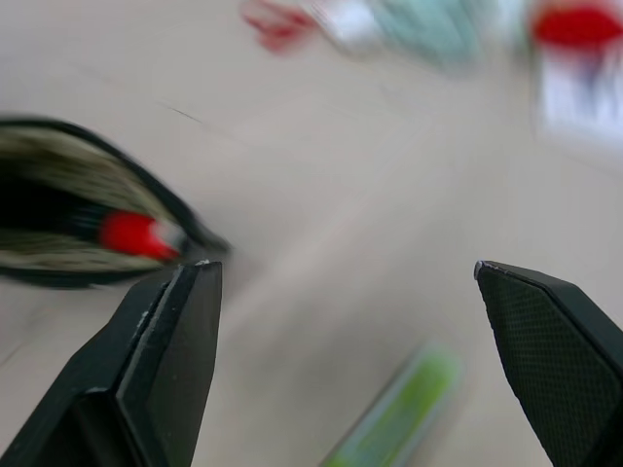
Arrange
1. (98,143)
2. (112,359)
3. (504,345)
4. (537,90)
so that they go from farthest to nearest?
(537,90)
(98,143)
(504,345)
(112,359)

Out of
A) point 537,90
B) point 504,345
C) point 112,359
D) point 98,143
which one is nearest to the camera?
point 112,359

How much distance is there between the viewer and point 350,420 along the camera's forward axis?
0.171 m

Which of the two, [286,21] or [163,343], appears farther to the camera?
[286,21]

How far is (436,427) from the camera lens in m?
0.169

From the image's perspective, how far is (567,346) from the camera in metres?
0.067

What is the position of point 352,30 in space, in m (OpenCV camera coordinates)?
(0.050, -0.222, 0.420)

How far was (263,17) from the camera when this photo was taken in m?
0.422

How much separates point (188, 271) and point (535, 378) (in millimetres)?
74

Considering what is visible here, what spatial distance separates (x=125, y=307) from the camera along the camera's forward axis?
68 millimetres

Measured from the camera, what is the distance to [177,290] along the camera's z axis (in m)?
0.073

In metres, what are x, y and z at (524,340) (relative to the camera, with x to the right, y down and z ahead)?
(0.046, 0.023, 0.082)

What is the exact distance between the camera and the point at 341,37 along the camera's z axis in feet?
1.361

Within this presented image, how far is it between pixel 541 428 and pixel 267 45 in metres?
0.401

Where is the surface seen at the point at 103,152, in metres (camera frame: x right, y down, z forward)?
(-0.076, -0.031, 0.144)

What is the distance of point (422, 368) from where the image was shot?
184 millimetres

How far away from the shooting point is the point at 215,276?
0.098 meters

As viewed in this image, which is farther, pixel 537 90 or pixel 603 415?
pixel 537 90

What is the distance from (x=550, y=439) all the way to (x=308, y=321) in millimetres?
134

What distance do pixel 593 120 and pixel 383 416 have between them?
347 millimetres

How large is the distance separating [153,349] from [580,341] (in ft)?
0.229

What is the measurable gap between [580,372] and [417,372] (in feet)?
0.416

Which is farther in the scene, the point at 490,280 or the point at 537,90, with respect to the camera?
the point at 537,90
